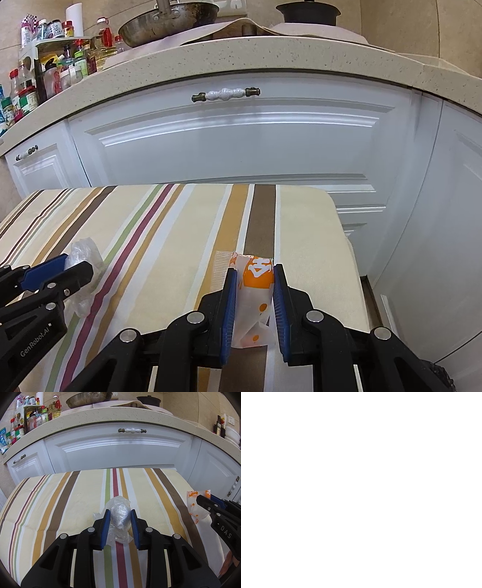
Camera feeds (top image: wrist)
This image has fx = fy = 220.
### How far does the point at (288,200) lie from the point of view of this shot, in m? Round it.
around 0.28 metres

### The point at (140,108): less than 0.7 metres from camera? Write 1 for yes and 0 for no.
1

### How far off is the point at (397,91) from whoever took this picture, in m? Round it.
around 0.34 metres

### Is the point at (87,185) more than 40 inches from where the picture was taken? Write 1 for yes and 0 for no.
0

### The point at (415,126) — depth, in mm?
around 373 millimetres

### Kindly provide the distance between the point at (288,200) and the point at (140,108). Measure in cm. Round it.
around 33 centimetres

